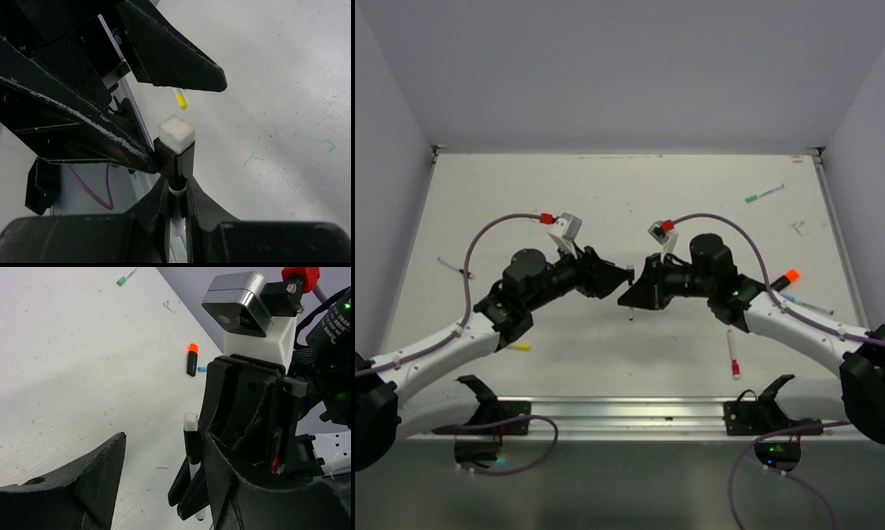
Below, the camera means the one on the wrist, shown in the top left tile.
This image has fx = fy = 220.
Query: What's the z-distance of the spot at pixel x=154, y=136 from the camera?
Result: ~17.8in
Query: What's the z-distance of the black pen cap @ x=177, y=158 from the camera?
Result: ~3.3in
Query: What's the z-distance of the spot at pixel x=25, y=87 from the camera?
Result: ~3.1in
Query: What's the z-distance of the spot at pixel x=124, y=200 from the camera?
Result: ~18.8in
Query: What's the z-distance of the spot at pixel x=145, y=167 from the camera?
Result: ~3.4in
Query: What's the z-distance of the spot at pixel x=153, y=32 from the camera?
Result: ~4.5in
